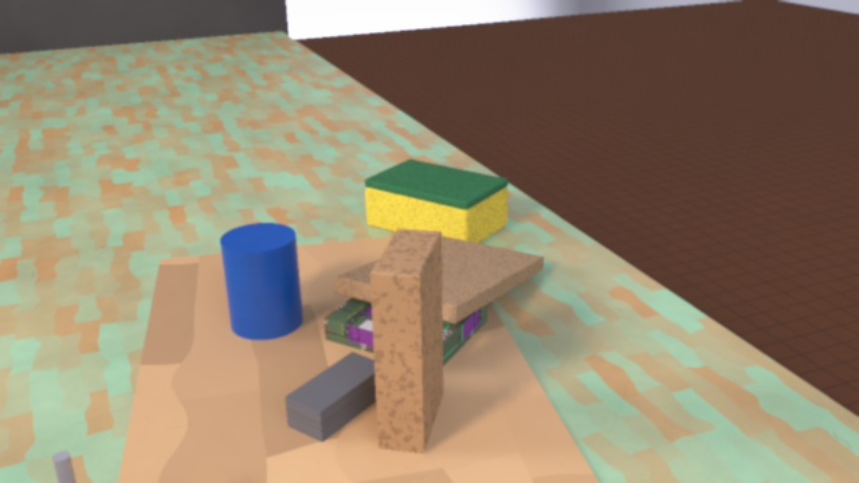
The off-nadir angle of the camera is 66°.
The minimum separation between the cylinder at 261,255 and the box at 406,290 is 9 centimeters.
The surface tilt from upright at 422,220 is 0°.
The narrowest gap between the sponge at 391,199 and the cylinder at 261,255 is 13 centimeters.
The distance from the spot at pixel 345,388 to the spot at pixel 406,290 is 8 centimeters.
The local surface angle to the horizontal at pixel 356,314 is 0°.
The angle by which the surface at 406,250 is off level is 0°.
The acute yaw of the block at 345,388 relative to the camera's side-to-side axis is 55°.
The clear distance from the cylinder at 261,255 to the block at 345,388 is 6 centimeters.
